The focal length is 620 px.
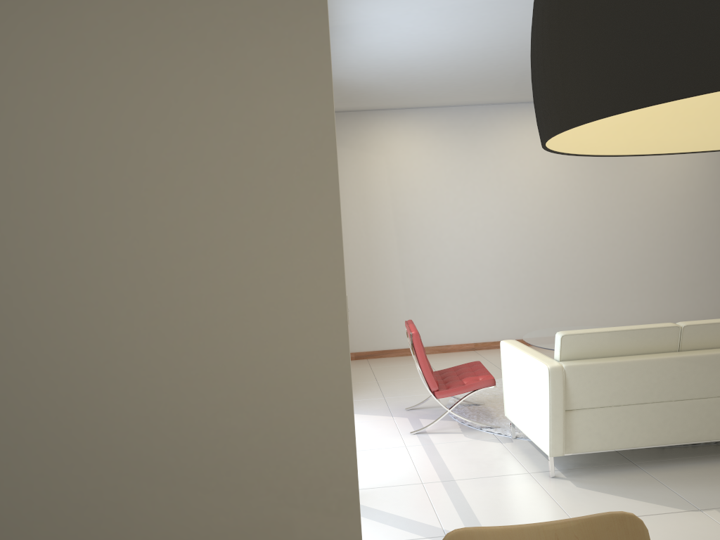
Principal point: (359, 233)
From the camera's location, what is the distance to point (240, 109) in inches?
83.4

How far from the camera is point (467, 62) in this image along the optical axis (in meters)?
5.99

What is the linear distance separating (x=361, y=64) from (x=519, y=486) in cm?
385

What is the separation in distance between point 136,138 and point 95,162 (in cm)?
16

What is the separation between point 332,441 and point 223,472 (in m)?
0.38

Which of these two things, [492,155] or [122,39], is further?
[492,155]

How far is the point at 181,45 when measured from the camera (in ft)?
6.91

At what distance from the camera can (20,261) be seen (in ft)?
6.77

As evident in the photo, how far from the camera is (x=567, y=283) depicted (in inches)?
323

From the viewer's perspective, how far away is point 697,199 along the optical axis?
27.4 ft

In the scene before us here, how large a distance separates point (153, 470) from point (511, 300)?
21.7 ft

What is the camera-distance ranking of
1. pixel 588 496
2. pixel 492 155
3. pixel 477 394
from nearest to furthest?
1. pixel 588 496
2. pixel 477 394
3. pixel 492 155

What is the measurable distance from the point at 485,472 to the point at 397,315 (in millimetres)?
4001

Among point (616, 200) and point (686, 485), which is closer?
point (686, 485)

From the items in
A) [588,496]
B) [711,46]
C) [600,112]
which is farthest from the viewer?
[588,496]

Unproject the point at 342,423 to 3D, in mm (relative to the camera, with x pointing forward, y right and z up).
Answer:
(2141, -59, -655)

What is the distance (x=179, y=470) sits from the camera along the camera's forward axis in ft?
6.88

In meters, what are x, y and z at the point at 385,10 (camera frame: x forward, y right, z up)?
(4.45, 0.18, 1.59)

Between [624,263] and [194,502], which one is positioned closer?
[194,502]

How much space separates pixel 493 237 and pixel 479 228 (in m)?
0.22

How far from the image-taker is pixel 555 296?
322 inches

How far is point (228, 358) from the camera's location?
2113mm

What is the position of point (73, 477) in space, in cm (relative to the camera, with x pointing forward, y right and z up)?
(207, -95, -81)
